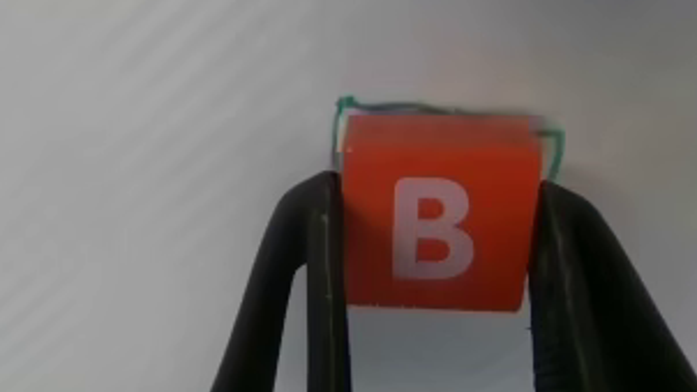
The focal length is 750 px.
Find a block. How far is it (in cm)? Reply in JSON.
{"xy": [439, 174], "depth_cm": 11.3}
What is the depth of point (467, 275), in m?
0.12
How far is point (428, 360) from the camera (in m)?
0.16
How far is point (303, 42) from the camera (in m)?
0.12
